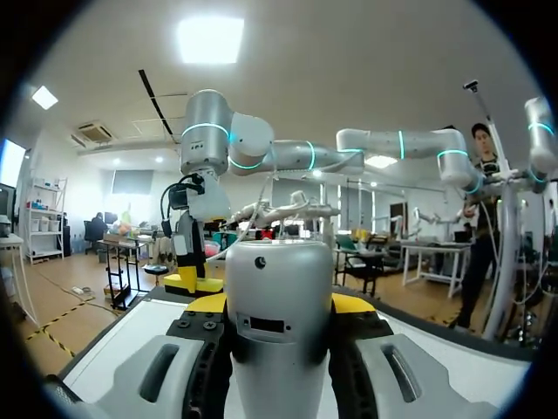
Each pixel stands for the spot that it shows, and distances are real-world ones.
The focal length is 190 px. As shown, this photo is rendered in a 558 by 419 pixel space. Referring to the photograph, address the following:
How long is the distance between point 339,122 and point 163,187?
4.191 m

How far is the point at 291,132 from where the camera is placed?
3.017 m

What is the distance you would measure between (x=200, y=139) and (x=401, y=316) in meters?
0.584

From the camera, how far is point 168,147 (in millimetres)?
3092

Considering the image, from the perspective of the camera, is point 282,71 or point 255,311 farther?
point 282,71

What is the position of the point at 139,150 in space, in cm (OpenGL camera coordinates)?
(-315.9, 144.3, -297.0)

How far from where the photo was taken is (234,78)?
1669 millimetres

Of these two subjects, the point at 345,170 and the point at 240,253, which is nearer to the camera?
the point at 240,253

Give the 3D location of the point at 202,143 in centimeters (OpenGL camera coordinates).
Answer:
(-14.3, 12.9, -28.8)

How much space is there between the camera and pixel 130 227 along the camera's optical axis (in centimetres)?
148.0

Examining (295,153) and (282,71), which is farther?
(282,71)

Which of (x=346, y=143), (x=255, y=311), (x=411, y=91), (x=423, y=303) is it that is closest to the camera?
(x=255, y=311)

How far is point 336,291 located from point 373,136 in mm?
539

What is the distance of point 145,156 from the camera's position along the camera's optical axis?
3.299 metres

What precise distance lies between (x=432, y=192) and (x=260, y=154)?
5.305 m

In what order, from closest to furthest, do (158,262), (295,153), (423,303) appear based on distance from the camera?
(295,153), (423,303), (158,262)

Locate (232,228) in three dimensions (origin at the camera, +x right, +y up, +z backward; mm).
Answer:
(-462, -111, -1630)

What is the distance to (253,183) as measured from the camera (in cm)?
477.6

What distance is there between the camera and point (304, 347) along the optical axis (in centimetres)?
7.0

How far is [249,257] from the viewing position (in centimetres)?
7.6

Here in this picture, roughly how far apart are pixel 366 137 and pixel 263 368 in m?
0.641

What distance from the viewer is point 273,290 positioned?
0.235ft

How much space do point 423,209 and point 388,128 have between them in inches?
116.75
